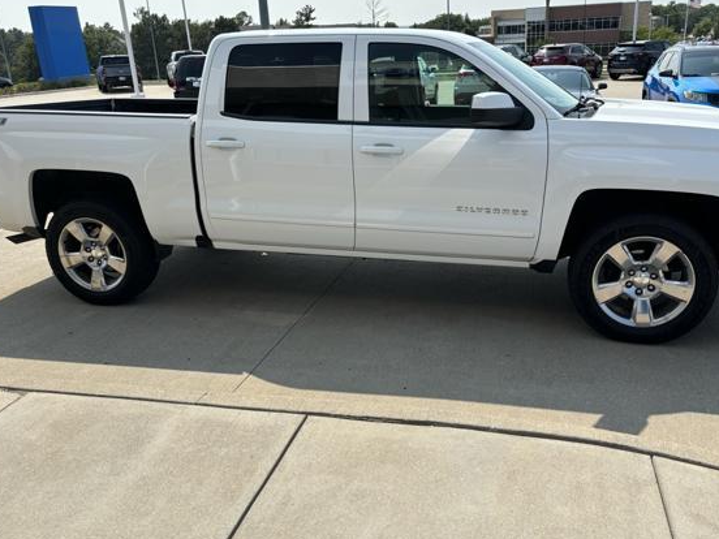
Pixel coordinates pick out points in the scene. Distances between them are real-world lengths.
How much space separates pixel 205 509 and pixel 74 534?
1.66 ft

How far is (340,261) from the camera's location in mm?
6300

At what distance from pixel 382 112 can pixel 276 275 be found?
6.67 feet

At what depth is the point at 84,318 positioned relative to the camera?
17.0 feet

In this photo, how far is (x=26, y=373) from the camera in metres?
4.31

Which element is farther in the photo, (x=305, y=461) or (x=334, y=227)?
(x=334, y=227)

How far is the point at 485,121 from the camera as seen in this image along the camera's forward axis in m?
4.14

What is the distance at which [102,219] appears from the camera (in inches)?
201

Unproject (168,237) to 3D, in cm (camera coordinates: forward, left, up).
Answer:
(509, 140, 24)

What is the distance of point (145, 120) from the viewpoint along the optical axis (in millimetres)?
4847

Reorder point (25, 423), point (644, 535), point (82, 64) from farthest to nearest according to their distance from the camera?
point (82, 64) > point (25, 423) > point (644, 535)

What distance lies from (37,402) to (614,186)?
3.54 meters

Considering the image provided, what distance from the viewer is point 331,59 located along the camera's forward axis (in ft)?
15.0

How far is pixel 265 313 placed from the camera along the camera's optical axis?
202 inches

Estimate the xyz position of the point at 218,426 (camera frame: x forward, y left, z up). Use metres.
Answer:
(3.54, 0.72, -0.80)

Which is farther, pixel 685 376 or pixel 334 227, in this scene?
pixel 334 227

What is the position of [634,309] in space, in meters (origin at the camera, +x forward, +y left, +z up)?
(4.29, -1.73, -0.25)

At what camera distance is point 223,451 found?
10.9 feet

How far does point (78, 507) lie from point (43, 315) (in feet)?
8.78

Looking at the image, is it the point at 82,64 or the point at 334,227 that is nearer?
the point at 334,227

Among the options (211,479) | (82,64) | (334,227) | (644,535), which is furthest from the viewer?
(82,64)

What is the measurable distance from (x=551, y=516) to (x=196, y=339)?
109 inches

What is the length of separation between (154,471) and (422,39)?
10.1 ft
